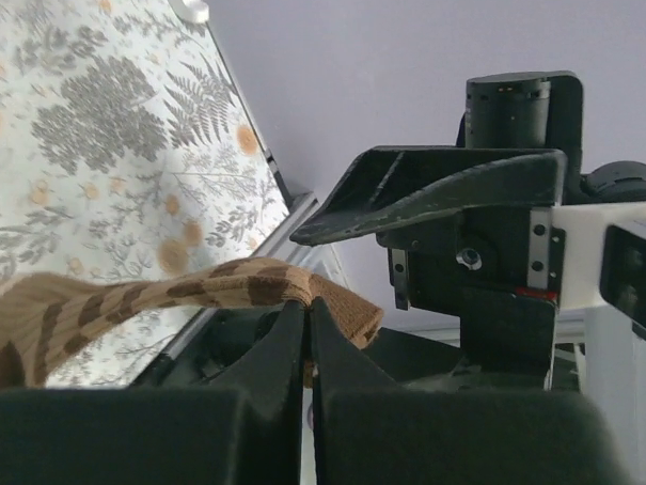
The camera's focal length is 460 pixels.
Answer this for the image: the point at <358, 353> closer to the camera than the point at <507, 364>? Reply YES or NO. YES
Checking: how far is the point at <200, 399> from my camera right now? ~1.3 inches
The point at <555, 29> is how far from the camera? ~20.7 inches
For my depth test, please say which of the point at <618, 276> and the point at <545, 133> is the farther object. the point at <545, 133>
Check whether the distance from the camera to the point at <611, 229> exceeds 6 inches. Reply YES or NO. YES
